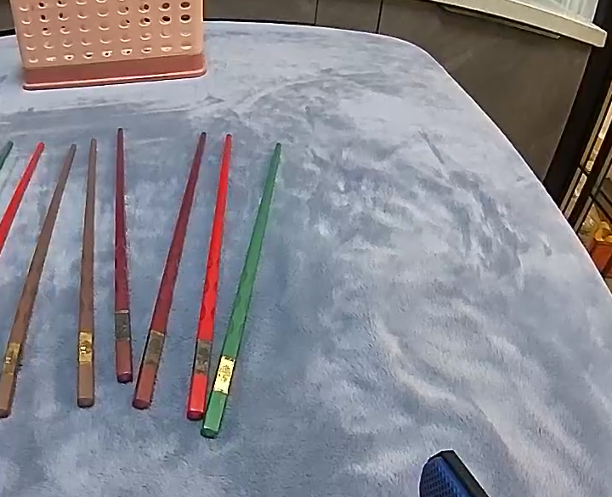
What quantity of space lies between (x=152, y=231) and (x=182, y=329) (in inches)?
3.12

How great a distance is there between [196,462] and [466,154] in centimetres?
34.4

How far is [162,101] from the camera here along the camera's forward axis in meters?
0.440

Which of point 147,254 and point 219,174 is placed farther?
point 219,174

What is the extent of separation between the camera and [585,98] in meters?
1.088

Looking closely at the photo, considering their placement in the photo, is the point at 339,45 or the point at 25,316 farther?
the point at 339,45

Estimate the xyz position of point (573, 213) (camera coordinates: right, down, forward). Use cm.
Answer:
(68.1, -10.5, 121.6)

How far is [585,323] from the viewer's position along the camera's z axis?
296 millimetres

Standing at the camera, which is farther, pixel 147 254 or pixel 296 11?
pixel 296 11

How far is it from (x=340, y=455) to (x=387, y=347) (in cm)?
6.5

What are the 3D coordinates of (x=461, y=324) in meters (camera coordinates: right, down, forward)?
(0.085, 0.039, 0.278)

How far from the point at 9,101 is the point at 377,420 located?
435mm

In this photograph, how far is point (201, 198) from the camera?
333mm

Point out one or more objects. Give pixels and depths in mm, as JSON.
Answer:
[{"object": "pink perforated utensil holder", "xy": [110, 5], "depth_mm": 423}, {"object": "blue-grey plush cloth", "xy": [420, 273], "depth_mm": 304}]

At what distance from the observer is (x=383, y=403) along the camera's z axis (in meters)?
0.232

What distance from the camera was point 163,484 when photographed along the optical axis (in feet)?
0.615

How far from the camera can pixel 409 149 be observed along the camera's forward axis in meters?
0.421

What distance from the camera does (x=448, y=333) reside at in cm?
27.1
